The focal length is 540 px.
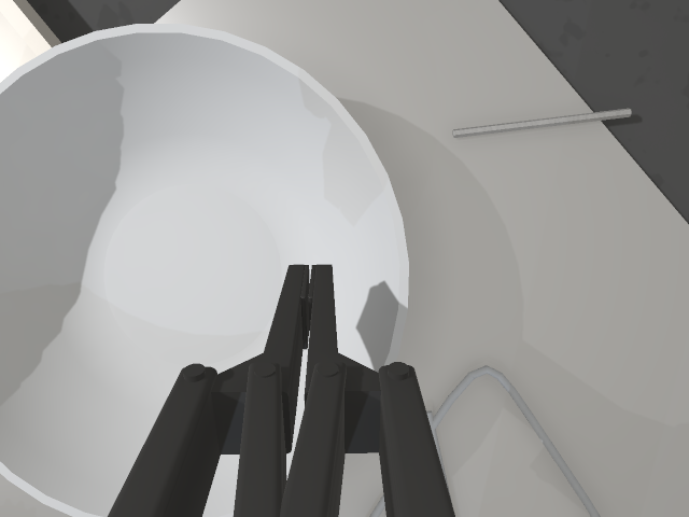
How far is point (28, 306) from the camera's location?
0.206 metres

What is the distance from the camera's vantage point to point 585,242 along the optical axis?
20.8 centimetres

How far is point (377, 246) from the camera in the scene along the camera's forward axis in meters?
0.183

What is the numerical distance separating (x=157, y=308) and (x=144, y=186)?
0.160 feet

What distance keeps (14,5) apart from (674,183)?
260mm

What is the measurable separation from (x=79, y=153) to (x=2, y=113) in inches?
1.09

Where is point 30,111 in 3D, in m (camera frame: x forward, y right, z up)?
(0.189, -0.110, 0.052)

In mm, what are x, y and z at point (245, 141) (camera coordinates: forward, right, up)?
(205, -37, 44)

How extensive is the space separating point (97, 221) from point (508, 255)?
0.164 metres

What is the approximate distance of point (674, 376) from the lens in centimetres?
20.6

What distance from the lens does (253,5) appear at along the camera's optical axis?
0.216 meters

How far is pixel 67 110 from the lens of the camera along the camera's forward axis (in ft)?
0.637

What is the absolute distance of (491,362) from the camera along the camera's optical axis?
0.210m

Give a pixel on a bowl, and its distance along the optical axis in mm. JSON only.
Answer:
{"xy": [170, 241], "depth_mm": 214}

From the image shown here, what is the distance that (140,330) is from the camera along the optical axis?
0.705ft
